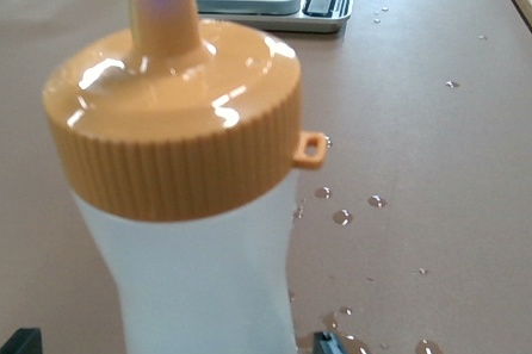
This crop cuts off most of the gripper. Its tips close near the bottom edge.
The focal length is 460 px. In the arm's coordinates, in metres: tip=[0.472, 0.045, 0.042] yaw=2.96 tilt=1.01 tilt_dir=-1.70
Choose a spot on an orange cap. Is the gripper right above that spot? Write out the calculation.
Orange cap: at (175, 112)
Where the gripper would land: (181, 341)
Error right in the picture ≈ 0.015 m
Error up in the picture ≈ -0.027 m (measured parallel to the ground, though from here the point appears above the landing spot)
Picture right, in the arm's axes = (cos(yaw), sin(yaw)) = (cos(2.96), sin(2.96)) = (-0.984, 0.181)
Picture up, in the arm's axes = (-sin(yaw), cos(yaw)) = (-0.181, -0.984)
Move = error right * picture right + error up * picture up = 0.015 * (-0.984, 0.181) + (-0.027) * (-0.181, -0.984) = (-0.010, 0.029) m
New position = tip + move = (0.472, 0.045) + (-0.010, 0.029) = (0.462, 0.074) m
Distance to move = sqrt((-0.010)^2 + 0.029^2) = 0.031 m
Lined up (within 0.02 m)? 0.031 >= 0.02, so no
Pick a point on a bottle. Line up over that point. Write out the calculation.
Bottle: at (183, 144)
Where the gripper would land: (181, 341)
Error right in the picture ≈ 0.016 m
Error up in the picture ≈ -0.031 m (measured parallel to the ground, though from here the point appears above the landing spot)
Picture right, in the arm's axes = (cos(yaw), sin(yaw)) = (cos(2.96), sin(2.96)) = (-0.984, 0.181)
Picture up, in the arm's axes = (-sin(yaw), cos(yaw)) = (-0.181, -0.984)
Move = error right * picture right + error up * picture up = 0.016 * (-0.984, 0.181) + (-0.031) * (-0.181, -0.984) = (-0.010, 0.033) m
New position = tip + move = (0.472, 0.045) + (-0.010, 0.033) = (0.462, 0.078) m
Distance to move = sqrt((-0.010)^2 + 0.033^2) = 0.034 m
Already lined up (within 0.02 m)? 0.034 >= 0.02, so no
